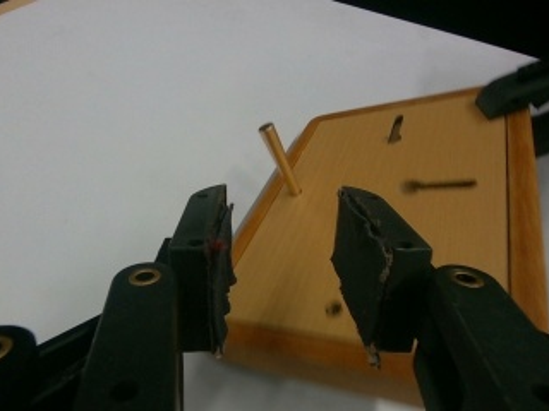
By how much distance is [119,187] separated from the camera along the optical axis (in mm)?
213

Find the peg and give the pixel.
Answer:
(280, 158)

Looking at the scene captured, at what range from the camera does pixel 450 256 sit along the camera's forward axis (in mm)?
138

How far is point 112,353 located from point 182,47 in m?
0.326

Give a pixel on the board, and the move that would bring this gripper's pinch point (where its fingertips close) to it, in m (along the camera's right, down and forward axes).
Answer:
(400, 197), offset (0.058, -0.011, 0.067)

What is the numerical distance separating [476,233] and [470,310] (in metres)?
0.090

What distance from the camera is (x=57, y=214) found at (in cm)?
19.3

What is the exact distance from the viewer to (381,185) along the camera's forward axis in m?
0.192

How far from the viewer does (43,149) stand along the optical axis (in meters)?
0.222

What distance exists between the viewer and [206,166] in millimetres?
235

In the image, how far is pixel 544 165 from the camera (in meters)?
0.297

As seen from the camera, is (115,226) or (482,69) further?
(482,69)

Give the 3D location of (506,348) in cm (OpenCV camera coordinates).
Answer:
(3.4, 2.1, 5.8)

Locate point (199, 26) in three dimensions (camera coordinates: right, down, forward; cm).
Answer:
(-7.3, -17.5, 35.8)

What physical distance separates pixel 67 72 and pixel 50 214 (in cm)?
14.2

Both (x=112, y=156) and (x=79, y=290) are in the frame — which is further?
(x=112, y=156)

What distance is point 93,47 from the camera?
306 mm

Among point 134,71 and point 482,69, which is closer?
point 134,71

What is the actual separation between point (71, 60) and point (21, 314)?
217 millimetres
